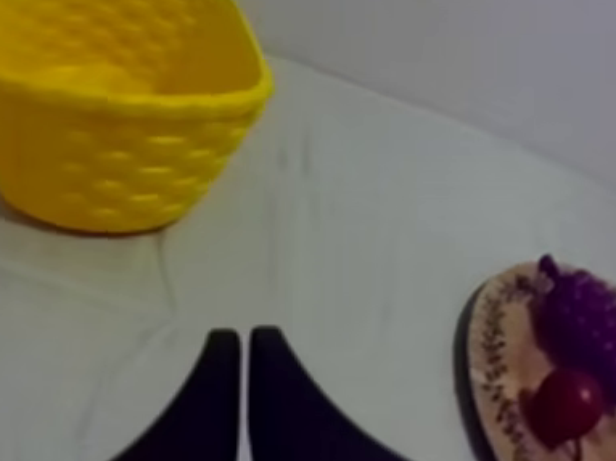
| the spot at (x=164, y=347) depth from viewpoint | 35.3 centimetres |
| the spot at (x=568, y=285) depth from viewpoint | 47.5 centimetres |
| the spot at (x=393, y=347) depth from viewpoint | 42.3 centimetres |
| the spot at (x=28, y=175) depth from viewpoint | 34.5 centimetres |
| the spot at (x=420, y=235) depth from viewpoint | 53.7 centimetres |
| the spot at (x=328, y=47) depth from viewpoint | 68.5 centimetres |
